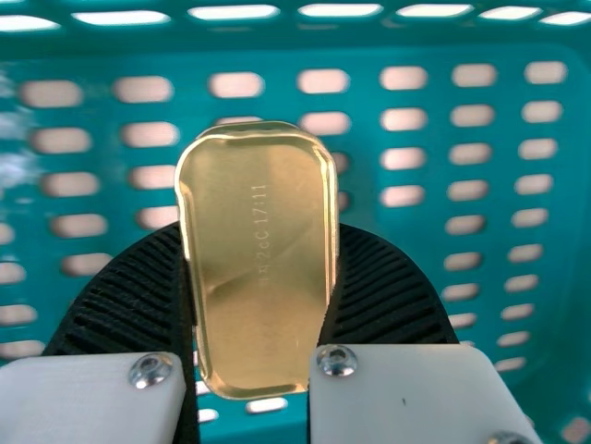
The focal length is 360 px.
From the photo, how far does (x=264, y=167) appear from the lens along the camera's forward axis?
102mm

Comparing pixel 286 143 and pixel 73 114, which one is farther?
pixel 73 114

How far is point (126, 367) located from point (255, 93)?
0.115 m

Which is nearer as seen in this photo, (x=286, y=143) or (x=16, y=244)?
(x=286, y=143)

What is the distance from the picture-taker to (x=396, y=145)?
164 millimetres

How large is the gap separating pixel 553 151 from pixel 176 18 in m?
0.181

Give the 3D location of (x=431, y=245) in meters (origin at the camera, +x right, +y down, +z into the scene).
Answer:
(0.069, 0.015, 0.182)

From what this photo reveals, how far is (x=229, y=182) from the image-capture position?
10.2cm

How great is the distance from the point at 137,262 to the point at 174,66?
0.267 ft

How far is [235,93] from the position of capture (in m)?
0.147

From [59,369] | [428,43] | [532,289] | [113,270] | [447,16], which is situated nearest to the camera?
[59,369]

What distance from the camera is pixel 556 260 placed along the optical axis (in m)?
0.195

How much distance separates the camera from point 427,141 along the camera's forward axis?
166 millimetres

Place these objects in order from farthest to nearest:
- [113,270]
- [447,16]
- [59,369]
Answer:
1. [447,16]
2. [113,270]
3. [59,369]

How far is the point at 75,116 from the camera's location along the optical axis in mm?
142

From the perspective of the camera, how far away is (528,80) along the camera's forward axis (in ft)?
0.542

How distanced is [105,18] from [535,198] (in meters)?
0.204

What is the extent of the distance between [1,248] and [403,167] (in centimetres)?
18.0

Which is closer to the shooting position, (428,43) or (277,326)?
(277,326)

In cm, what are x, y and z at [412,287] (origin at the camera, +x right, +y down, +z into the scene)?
(3.1, 1.9, 9.4)

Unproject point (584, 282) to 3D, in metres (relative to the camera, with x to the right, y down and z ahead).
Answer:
(0.156, 0.036, 0.192)

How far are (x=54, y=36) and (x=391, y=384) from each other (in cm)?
14.9

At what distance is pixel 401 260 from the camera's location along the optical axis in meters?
0.105
